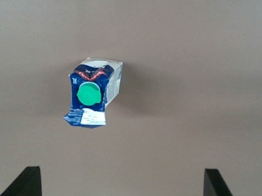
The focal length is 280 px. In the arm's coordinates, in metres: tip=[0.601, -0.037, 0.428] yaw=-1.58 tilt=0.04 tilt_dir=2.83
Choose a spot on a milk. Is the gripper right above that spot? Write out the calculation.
Milk: pixel (91, 94)
Where the gripper would land: (139, 71)
Error right in the picture ≈ -0.064 m
Error up in the picture ≈ -0.005 m
Picture right, in the arm's axes = (cos(yaw), sin(yaw)) = (cos(-1.58), sin(-1.58)) = (-0.009, -1.000)
Picture up, in the arm's axes = (-sin(yaw), cos(yaw)) = (1.000, -0.009)
Move = error right · picture right + error up · picture up = -0.064 · (-0.009, -1.000) + (-0.005) · (1.000, -0.009) = (-0.004, 0.064) m
Goal = tip + move = (0.601, -0.037) + (-0.004, 0.064) = (0.597, 0.027) m
Distance to move = √((-0.004)² + 0.064²) = 0.064 m
Lined up (within 0.02 m)? 0.064 ≥ 0.02, so no
